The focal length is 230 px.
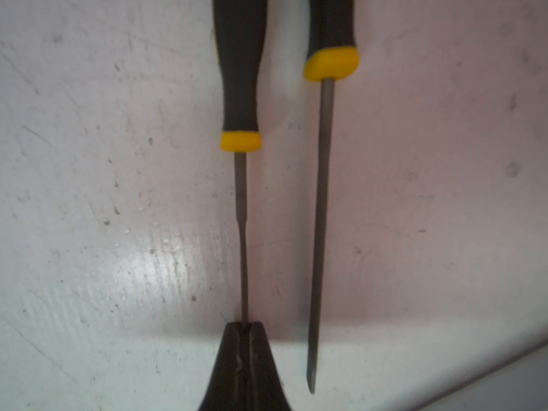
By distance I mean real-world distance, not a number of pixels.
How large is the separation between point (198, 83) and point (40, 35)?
5.2cm

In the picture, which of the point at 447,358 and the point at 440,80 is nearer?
the point at 440,80

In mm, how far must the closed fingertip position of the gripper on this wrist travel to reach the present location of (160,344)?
43

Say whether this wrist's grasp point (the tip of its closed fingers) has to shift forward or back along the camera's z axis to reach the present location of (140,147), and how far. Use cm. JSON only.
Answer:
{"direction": "back", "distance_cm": 1.8}

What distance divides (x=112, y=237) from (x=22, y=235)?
3.6 cm

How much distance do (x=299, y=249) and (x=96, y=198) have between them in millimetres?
80

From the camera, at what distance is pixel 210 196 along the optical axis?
84 mm

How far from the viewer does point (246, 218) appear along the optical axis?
3.35 inches

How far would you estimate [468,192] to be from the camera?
93 millimetres

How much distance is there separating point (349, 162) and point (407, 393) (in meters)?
0.107

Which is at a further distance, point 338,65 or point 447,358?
point 447,358

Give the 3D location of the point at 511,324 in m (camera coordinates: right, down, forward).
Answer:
(0.099, 0.047, 0.108)

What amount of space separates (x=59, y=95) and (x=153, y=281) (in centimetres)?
7.1

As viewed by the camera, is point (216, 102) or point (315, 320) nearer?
point (216, 102)

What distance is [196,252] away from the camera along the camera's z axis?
89mm

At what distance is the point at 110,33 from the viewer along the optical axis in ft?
0.222

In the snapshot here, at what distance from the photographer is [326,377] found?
0.366ft

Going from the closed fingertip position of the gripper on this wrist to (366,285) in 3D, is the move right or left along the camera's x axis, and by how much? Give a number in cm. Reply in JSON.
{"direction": "right", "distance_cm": 4.7}

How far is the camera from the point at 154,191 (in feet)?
0.266

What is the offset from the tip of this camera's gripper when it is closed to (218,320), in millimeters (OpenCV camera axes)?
(-15, -4, 4)

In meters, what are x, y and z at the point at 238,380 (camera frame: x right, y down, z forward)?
(-0.012, 0.052, 0.073)

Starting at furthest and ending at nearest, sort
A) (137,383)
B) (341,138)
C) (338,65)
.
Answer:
(137,383) > (341,138) > (338,65)

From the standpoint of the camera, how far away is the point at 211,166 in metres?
0.081

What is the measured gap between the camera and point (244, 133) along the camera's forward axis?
0.066m

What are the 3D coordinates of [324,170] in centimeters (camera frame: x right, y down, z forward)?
(1.6, -1.1, 8.0)

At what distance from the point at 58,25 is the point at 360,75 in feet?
0.320

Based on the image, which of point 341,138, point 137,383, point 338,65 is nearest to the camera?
point 338,65
